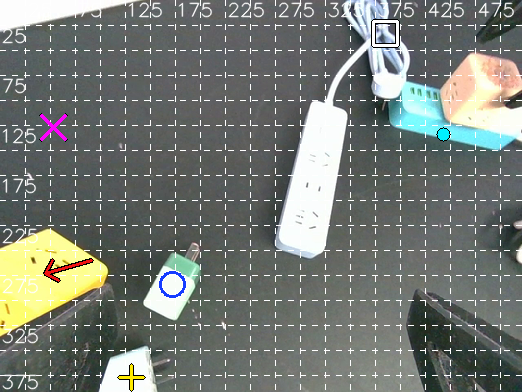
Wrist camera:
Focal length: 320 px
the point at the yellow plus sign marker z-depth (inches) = 8.9
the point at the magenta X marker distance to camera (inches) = 12.8
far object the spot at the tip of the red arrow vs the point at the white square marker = point at the white square marker
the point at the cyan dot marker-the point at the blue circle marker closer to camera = point at the blue circle marker
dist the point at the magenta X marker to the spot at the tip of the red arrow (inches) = 7.3
